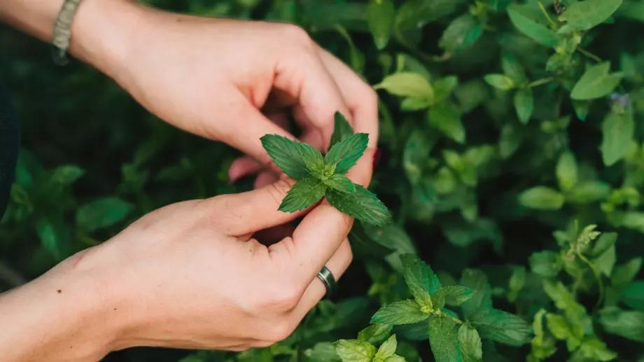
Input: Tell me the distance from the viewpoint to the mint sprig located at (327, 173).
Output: about 476 millimeters
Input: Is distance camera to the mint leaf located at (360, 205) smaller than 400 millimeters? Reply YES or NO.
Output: NO
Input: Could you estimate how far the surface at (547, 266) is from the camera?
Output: about 534 millimeters
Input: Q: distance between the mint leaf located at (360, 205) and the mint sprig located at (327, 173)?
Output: about 24 millimeters
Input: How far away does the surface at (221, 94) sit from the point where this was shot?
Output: about 510 millimeters
